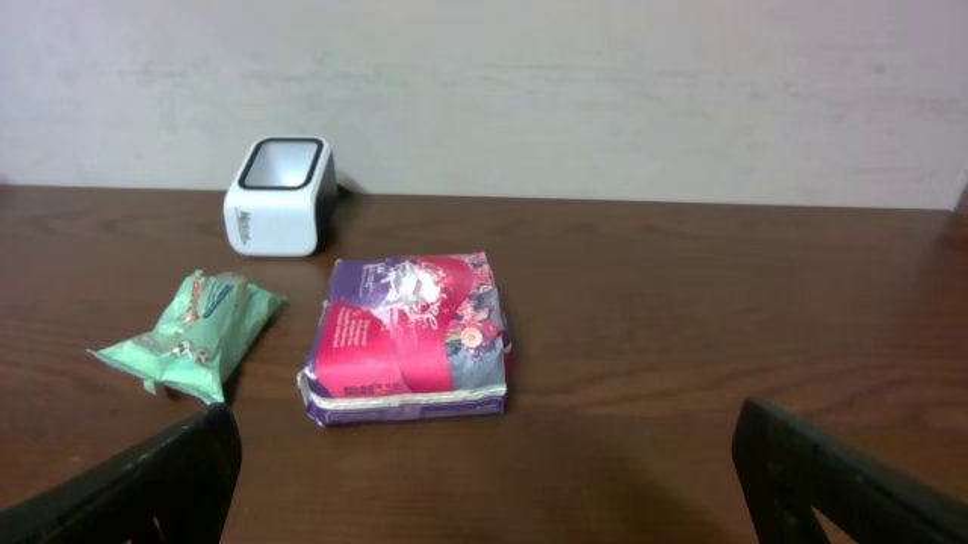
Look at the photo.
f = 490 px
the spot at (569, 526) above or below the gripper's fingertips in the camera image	Below
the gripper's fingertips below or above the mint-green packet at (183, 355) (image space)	Below
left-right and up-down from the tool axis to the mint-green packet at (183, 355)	Left: 0.189 m, down: 0.107 m
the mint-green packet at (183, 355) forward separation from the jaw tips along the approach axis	0.186 m
